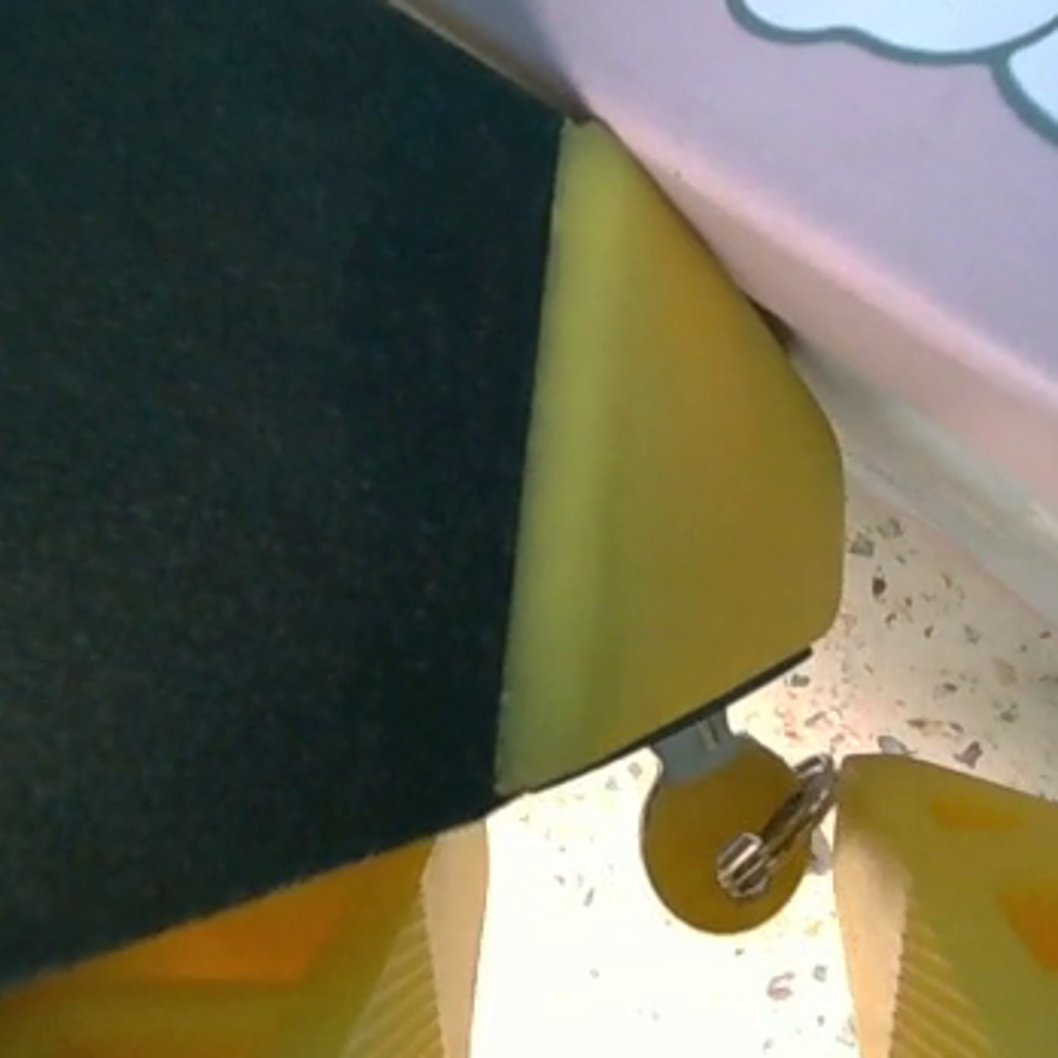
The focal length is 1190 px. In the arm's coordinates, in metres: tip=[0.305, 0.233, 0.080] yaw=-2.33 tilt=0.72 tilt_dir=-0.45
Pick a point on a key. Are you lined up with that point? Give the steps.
Key: pixel (722, 834)
Going straight down, the gripper lands at: (660, 812)
Offset right in the image ≈ 0.005 m
Offset up in the image ≈ -0.001 m
Image right, in the arm's axes = (cos(yaw), sin(yaw)) = (cos(-2.33), sin(-2.33)) = (-0.688, -0.725)
Image up, in the arm's axes = (-sin(yaw), cos(yaw)) = (0.725, -0.688)
Move = offset right × image right + offset up × image up = 0.005 × (-0.688, -0.725) + (-0.001) × (0.725, -0.688) = (-0.004, -0.003) m
New position = tip + move = (0.305, 0.233) + (-0.004, -0.003) = (0.301, 0.230) m
Length of the move = √((-0.004)² + (-0.003)²) = 0.005 m
Lined up (within 0.02 m)? 0.005 < 0.02, so yes
